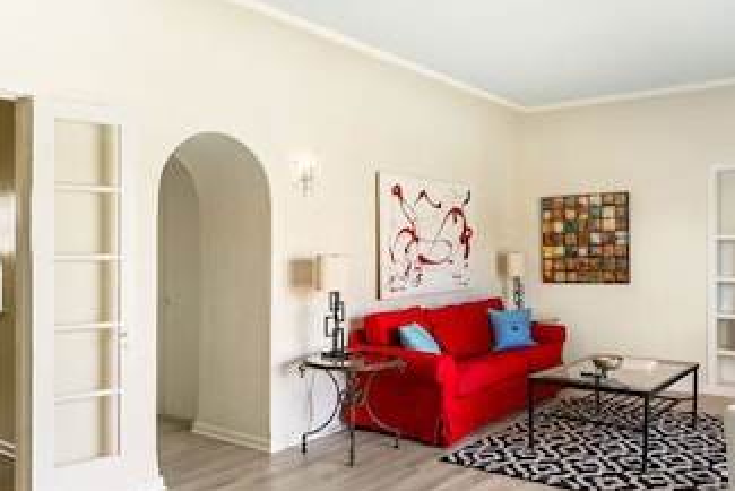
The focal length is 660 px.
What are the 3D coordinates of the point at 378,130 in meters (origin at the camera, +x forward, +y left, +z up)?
(5.35, -0.11, 0.91)

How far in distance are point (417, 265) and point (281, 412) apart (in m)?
1.84

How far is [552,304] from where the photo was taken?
22.2 ft

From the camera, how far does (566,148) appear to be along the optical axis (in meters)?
6.73

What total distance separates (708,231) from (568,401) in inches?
78.9

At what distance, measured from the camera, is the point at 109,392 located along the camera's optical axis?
3.56 m

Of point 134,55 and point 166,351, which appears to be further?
point 166,351

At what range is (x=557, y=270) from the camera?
6.75 metres

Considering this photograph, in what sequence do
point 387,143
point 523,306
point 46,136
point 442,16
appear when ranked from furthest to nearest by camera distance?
point 523,306, point 387,143, point 442,16, point 46,136

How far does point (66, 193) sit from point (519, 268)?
4350mm

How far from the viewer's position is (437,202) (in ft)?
19.5

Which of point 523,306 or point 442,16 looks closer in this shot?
point 442,16

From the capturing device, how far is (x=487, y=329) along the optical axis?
19.4 feet

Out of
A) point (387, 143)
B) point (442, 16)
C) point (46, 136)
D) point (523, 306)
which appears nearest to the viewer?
point (46, 136)

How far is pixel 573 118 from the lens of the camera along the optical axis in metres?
6.68

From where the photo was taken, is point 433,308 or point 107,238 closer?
point 107,238

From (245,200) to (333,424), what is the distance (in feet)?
5.83

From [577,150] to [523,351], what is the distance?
7.56 ft

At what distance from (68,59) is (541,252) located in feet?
15.9

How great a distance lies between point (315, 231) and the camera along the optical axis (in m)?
4.84

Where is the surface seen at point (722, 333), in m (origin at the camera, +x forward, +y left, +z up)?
(5.88, -3.30, -0.82)

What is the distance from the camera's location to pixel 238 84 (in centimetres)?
429

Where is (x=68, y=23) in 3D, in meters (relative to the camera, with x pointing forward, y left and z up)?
(3.48, 1.48, 1.10)
